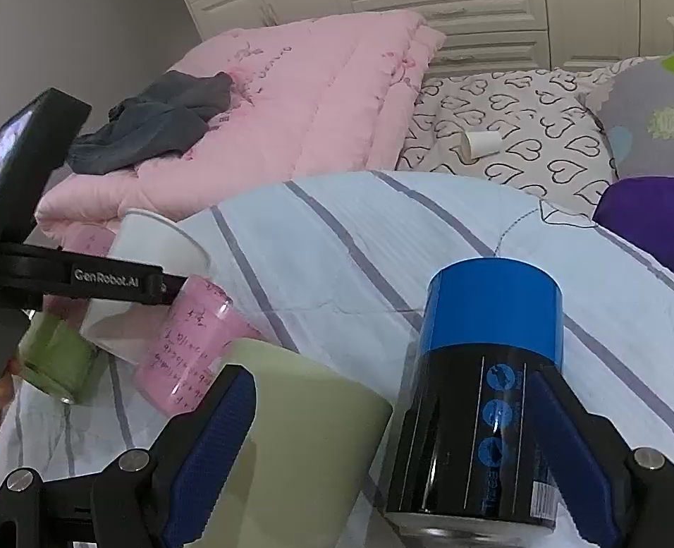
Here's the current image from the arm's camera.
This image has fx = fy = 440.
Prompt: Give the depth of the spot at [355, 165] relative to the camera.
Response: About 81.0 cm.

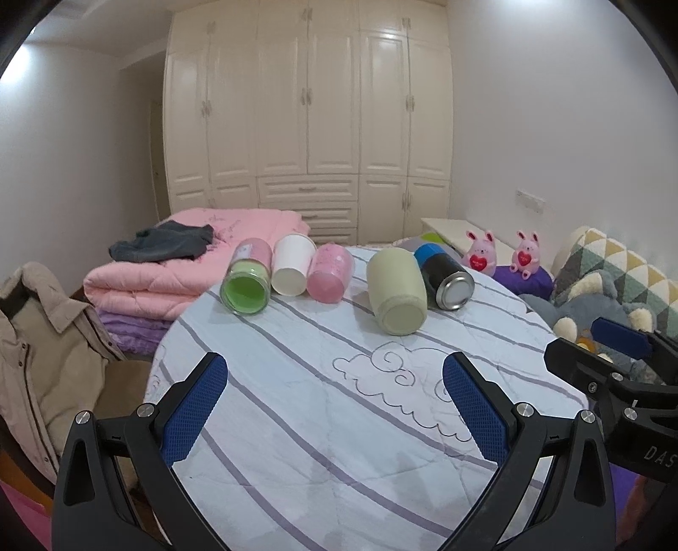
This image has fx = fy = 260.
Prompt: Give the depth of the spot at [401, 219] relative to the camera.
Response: About 214.9 cm.

